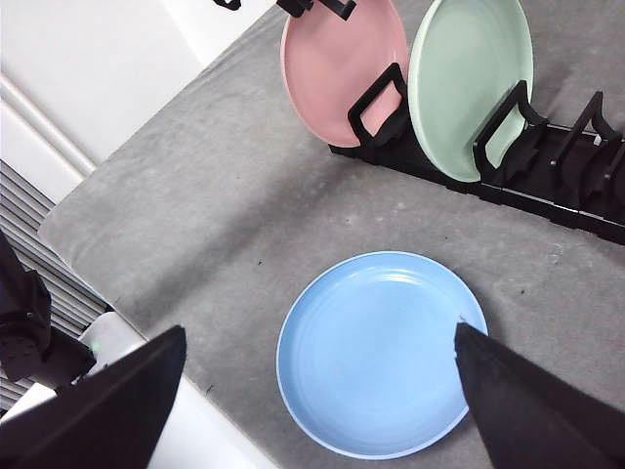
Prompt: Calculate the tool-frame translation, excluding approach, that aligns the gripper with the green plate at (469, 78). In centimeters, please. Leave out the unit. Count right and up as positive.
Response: (15.7, 5.5)

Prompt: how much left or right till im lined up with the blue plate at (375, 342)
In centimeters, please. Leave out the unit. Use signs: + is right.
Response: 5.3

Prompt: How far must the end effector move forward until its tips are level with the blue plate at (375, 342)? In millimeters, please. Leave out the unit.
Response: 257

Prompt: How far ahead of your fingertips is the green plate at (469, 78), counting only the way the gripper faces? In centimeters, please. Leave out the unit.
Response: 38.9

